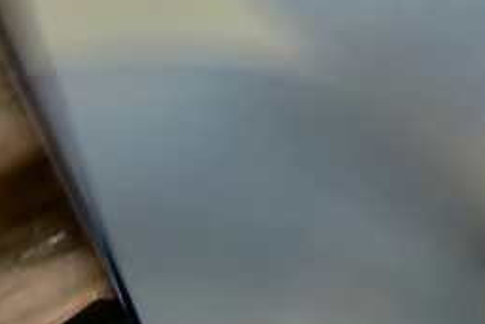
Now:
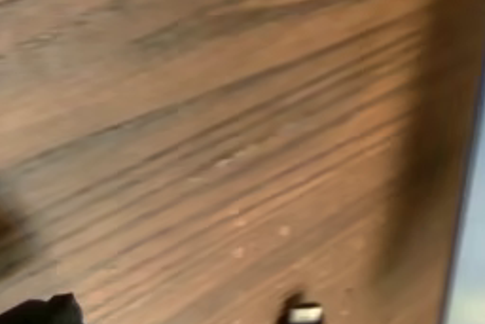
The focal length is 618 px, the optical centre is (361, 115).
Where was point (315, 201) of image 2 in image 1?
hidden
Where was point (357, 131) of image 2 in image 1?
hidden
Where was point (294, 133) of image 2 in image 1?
hidden
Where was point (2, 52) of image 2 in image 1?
out of view
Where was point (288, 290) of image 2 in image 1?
out of view
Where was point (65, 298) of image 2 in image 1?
on the gripper
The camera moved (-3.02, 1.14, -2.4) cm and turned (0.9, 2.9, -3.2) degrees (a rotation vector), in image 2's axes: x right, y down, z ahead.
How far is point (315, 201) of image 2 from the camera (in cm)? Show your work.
Match in image 1: hidden, so can't triangulate
Depth: about 15.1 cm
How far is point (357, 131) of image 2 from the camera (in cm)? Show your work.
Match in image 1: hidden, so can't triangulate
Depth: about 14.5 cm
